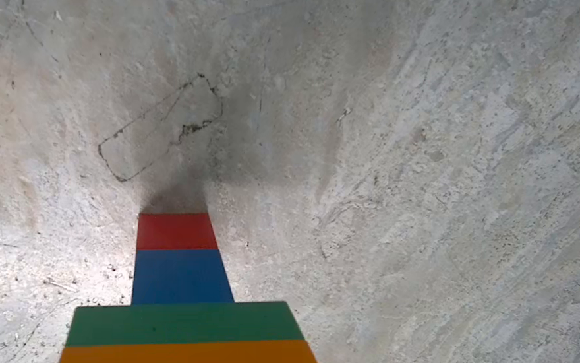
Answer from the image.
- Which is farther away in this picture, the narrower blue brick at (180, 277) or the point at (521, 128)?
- Probably the point at (521, 128).
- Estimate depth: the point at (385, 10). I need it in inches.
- Depth: 8.0 in.
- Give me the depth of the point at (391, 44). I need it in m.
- The camera is 0.208 m from the point at (391, 44).
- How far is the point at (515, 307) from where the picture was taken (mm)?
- The depth is 267 mm.
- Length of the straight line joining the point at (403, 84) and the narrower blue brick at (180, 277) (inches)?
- approx 5.0 in
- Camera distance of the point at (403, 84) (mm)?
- Somewhere near 214 mm.
